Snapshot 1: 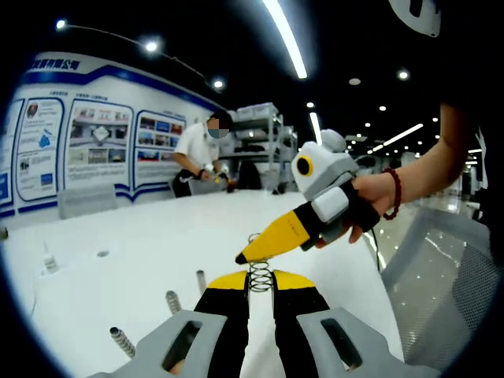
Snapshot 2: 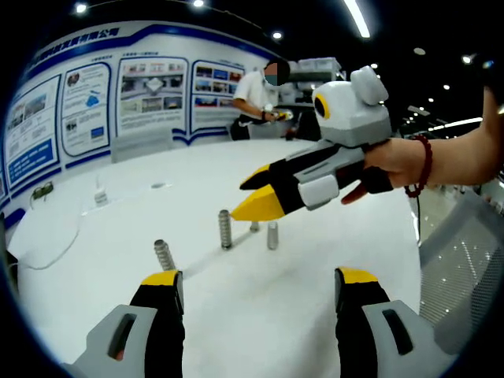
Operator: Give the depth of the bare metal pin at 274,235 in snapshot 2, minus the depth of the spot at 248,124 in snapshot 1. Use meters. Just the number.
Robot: -2.40
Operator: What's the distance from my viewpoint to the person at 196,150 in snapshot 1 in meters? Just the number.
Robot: 1.43
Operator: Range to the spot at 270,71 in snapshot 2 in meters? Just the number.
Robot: 1.25
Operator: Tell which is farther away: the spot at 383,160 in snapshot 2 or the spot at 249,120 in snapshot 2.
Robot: spot at 249,120 in snapshot 2
